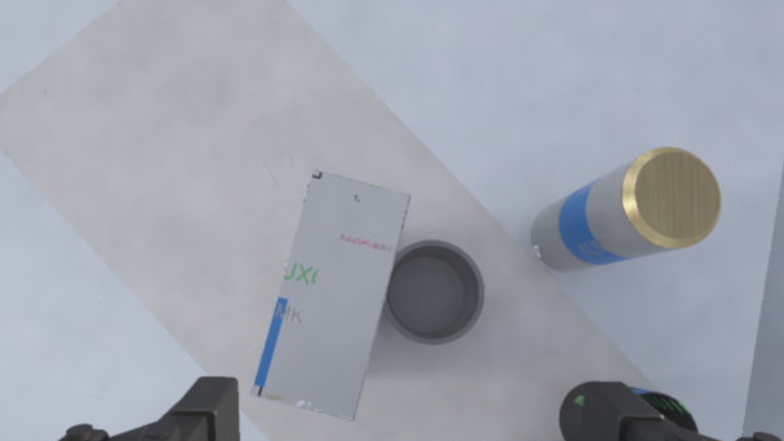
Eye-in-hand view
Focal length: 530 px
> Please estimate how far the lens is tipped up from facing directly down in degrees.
13
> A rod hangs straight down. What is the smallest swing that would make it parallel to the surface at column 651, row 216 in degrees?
89
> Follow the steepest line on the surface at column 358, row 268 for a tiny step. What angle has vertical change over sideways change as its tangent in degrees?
0
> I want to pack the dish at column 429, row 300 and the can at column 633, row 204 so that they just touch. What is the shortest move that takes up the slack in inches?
2
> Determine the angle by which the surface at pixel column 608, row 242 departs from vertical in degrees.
0
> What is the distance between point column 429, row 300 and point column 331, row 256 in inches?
7
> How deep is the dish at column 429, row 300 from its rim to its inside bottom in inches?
1
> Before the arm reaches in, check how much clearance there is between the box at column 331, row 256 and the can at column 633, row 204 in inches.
5
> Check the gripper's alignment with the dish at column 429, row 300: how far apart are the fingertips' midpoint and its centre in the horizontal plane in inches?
3
